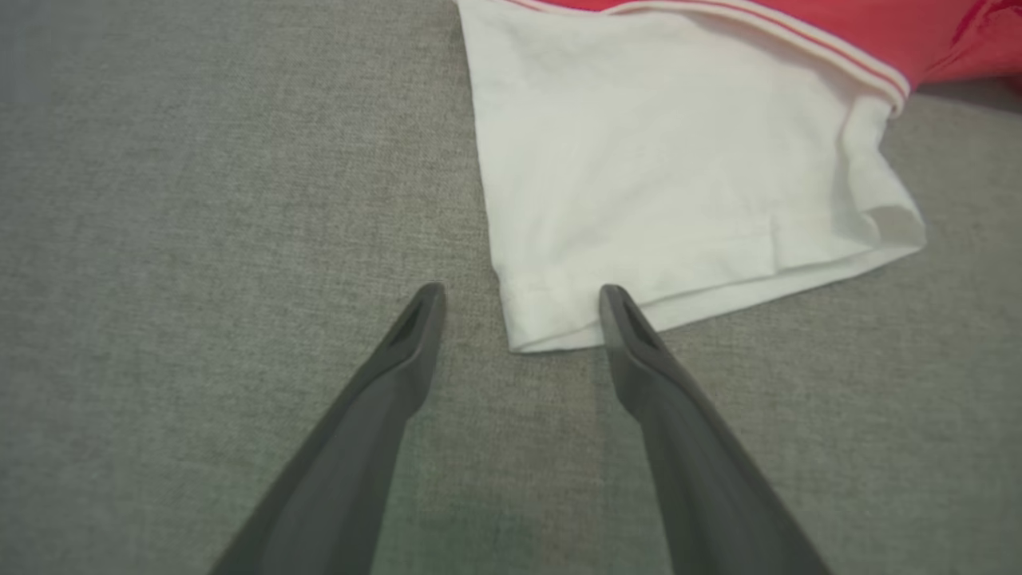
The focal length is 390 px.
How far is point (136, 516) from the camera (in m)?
0.091
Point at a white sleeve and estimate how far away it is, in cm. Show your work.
Position in the image: (679, 176)
Edges: (481, 179), (887, 124)
Span in the image = sqrt((887 - 481)^2 + (179 - 124)^2) = 410 px
Actual span ≈ 13.3 cm
Depth = focal length * actual span / span in the image = 390 * 13.3 / 410 = 12.7 cm
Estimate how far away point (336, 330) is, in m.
0.104
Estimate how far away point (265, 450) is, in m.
0.095
